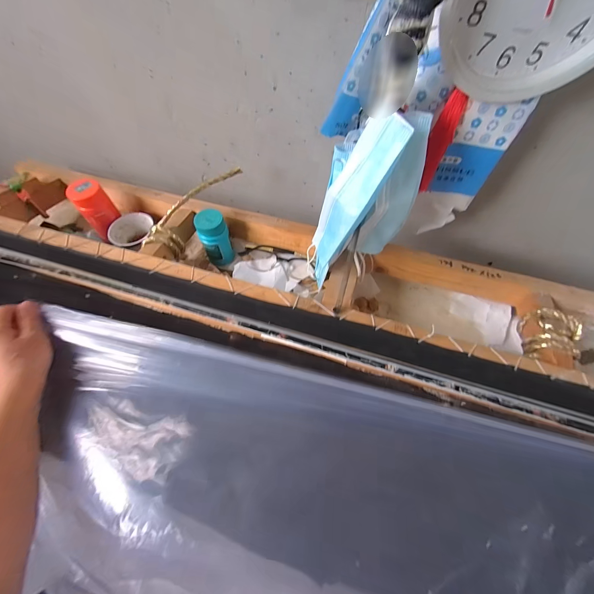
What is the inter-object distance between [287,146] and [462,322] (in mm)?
401

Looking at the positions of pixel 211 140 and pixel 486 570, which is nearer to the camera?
pixel 486 570

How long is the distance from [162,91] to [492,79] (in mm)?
435

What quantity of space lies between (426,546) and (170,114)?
0.67 m

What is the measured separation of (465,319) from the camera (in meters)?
0.43

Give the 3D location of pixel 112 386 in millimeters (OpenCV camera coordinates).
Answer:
(-243, 118, 358)

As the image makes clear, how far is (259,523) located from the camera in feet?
1.12

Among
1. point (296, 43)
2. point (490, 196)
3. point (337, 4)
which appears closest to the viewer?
point (337, 4)

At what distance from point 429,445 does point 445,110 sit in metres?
0.38

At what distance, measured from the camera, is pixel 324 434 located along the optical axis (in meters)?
0.38

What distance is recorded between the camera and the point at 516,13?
0.747 ft

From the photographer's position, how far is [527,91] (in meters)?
0.26

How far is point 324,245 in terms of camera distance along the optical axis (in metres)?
0.34

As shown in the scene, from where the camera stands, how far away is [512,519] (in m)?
0.27

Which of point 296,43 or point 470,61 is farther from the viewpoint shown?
point 296,43

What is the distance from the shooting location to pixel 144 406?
0.35m

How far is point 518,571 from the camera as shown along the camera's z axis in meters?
0.25

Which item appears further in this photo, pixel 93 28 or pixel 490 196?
pixel 490 196

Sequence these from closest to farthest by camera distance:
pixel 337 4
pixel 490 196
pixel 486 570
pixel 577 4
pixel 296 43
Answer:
pixel 577 4 < pixel 486 570 < pixel 337 4 < pixel 296 43 < pixel 490 196

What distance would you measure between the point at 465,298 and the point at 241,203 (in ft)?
1.51

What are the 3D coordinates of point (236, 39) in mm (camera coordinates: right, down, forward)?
(-76, -323, 340)

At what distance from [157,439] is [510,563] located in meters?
0.38

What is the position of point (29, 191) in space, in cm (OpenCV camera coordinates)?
(-44.8, -17.6, 45.4)
